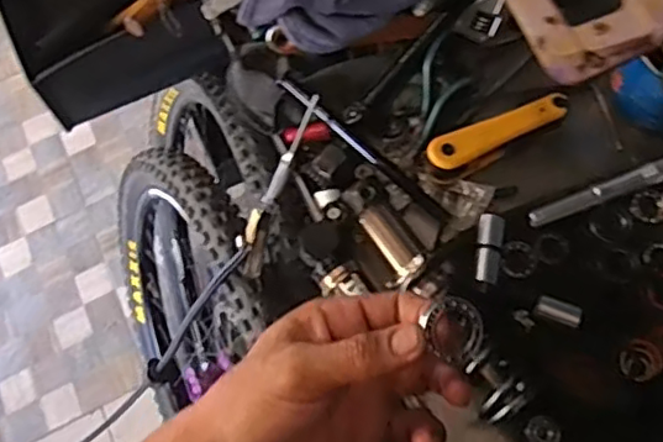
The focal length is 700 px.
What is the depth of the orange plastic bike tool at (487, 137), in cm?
58.8
